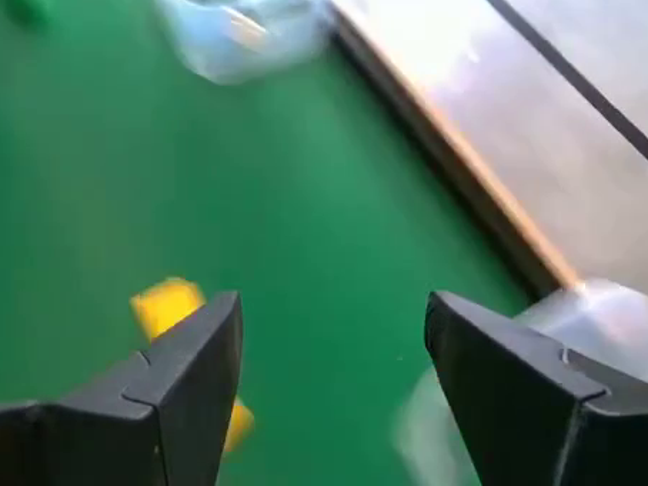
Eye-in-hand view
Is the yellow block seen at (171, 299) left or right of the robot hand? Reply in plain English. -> The lateral correction needed for the yellow block seen at (171, 299) is to the left.
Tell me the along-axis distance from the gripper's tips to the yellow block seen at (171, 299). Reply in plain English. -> The approach depth from the fingertips to the yellow block seen at (171, 299) is about 15.2 cm.
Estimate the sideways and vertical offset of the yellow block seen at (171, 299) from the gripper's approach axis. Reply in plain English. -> To center the yellow block seen at (171, 299) on the tool axis, the gripper moves 8.7 cm left and 8.1 cm down.
